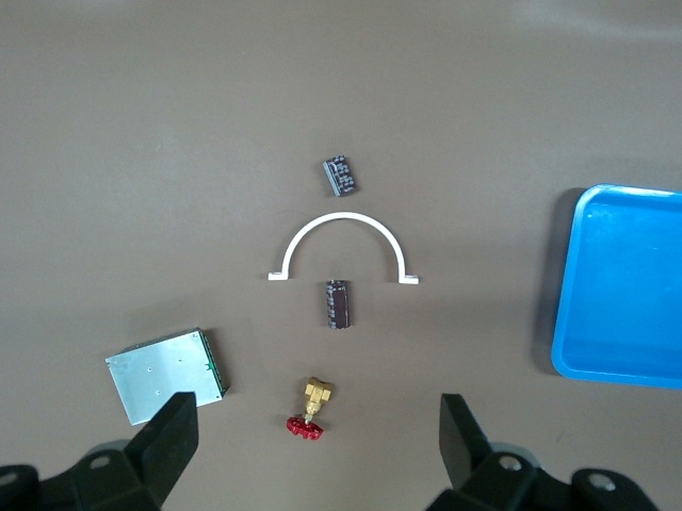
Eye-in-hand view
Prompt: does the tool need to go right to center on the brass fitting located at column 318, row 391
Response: Nope.

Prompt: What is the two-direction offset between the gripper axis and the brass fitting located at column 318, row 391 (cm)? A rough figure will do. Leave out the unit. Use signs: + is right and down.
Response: -3, 15

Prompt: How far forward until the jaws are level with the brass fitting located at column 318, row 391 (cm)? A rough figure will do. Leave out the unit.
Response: 39

